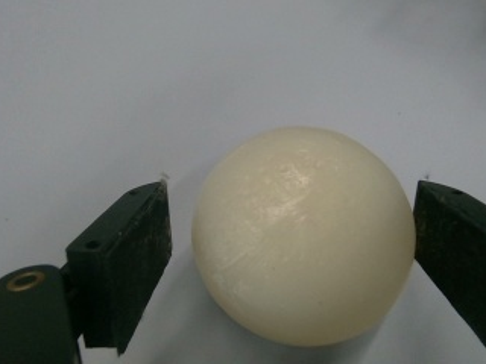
To grasp the cream-white ball, the gripper must open about 6 centimetres.
The distance from the camera to the cream-white ball is 9 centimetres.
